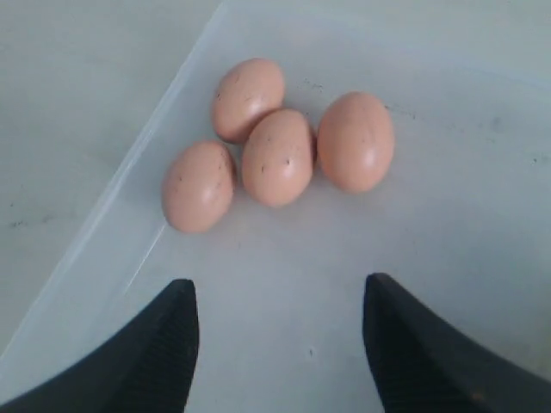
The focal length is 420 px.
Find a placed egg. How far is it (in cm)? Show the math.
Position in the image: (251, 89)
Endpoints: (214, 128), (278, 66)
Span in the image = √((278 − 214)² + (128 − 66)²) = 89 px
Actual span ≈ 5.5 cm
Depth = focal length × actual span / span in the image = 420 × 5.5 / 89 = 26.0 cm
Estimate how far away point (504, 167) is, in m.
0.236
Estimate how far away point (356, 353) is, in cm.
22.4
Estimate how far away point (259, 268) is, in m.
0.252
